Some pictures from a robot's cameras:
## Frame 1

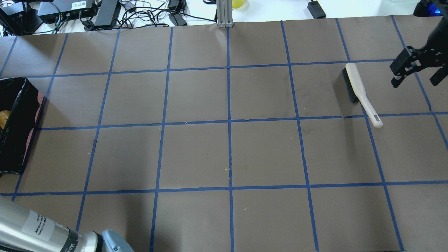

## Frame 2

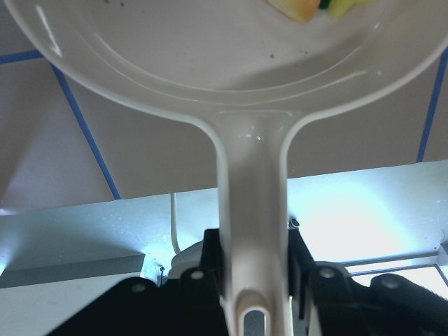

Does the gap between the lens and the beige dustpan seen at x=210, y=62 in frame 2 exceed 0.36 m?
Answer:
No
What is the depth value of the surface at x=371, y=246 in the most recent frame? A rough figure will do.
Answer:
2.01 m
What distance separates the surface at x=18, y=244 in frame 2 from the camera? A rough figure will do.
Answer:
1.82 m
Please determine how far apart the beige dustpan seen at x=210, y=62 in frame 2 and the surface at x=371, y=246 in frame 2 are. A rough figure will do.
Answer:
2.09 m
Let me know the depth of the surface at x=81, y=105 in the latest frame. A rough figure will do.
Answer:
0.43 m
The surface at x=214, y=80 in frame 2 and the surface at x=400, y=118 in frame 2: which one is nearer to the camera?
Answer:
The surface at x=214, y=80 in frame 2
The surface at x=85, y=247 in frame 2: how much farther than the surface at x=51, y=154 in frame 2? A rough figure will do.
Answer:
1.38 m
